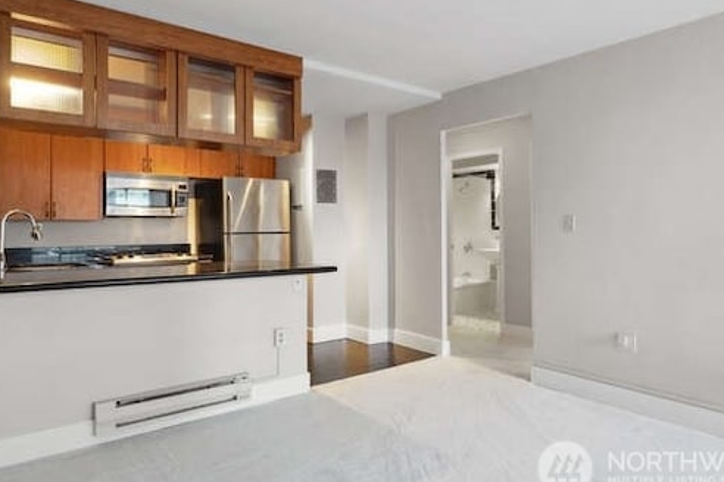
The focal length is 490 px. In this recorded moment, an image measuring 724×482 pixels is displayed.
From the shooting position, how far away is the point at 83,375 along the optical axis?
2.64m

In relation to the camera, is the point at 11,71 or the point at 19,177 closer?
the point at 11,71

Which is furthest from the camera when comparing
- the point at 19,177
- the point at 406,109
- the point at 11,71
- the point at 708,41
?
the point at 406,109

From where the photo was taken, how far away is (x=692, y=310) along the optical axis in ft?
9.79

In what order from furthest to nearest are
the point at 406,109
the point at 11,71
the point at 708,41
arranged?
the point at 406,109
the point at 708,41
the point at 11,71

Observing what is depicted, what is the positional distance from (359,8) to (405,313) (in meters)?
3.09

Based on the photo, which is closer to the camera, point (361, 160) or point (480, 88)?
point (480, 88)

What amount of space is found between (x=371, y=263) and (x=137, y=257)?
2.27 m

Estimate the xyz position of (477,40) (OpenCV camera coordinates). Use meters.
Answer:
(0.75, -1.31, 3.18)

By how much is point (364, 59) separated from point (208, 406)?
2.58m

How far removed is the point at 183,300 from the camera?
3004 millimetres

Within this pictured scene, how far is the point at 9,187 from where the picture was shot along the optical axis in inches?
152

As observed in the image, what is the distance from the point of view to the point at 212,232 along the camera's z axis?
4832mm

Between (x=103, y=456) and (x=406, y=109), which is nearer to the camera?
(x=103, y=456)

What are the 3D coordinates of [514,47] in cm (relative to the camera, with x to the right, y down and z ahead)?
(103, -132, 332)

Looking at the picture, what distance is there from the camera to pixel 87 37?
2.62 meters

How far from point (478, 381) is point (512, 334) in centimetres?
184

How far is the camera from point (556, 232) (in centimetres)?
366

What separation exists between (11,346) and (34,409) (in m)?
0.35

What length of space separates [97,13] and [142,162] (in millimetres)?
2128

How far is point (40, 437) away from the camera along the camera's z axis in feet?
8.21

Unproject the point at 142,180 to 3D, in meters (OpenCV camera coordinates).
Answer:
(-2.08, -0.58, 4.56)

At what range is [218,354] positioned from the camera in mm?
3145
